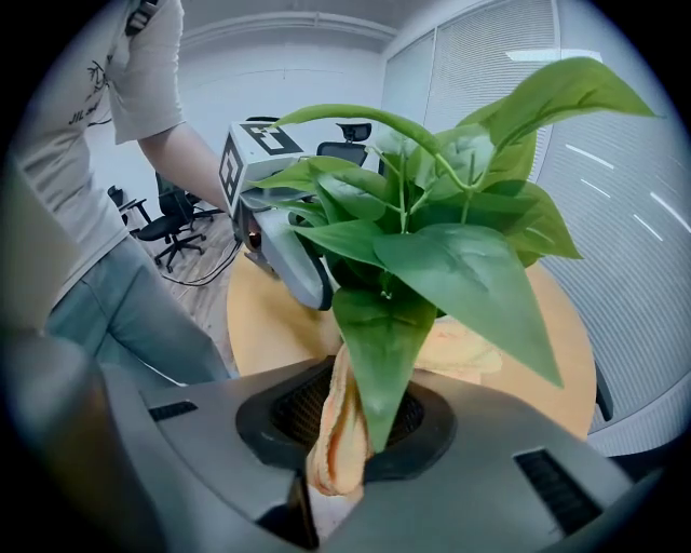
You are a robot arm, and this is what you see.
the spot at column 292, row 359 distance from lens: 155 mm.
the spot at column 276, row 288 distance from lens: 215 mm.
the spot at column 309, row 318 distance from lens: 189 mm.
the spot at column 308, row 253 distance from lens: 109 mm.
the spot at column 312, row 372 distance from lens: 84 mm.
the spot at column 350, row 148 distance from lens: 1132 mm.
